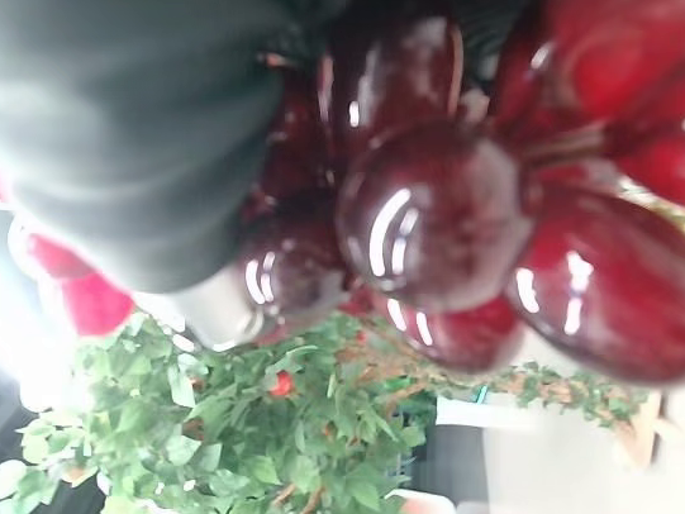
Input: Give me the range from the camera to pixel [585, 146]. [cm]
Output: 6.5 cm
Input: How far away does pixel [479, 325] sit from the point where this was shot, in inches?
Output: 2.8 in
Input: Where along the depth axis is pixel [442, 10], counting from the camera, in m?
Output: 0.065 m
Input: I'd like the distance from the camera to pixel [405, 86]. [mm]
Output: 67 mm
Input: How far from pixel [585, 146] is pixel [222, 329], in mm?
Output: 71 mm
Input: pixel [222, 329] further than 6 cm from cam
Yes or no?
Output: yes
